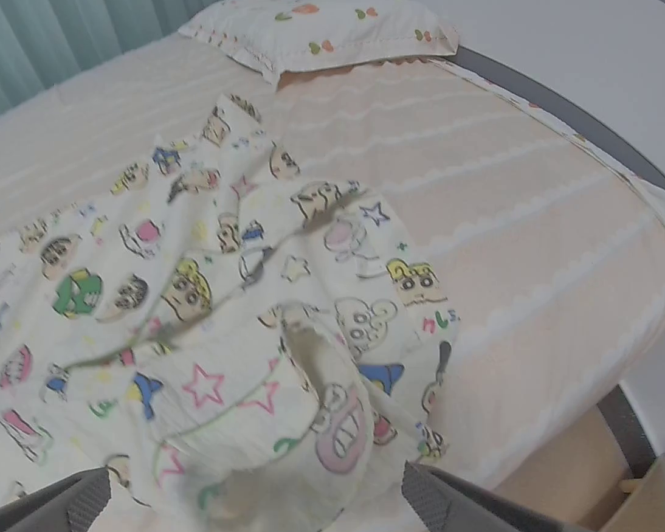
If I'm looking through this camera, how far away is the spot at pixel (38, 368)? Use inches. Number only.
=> 6.6
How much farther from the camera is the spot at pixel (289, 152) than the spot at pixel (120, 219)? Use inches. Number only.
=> 3.2
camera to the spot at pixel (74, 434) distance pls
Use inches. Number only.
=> 5.3
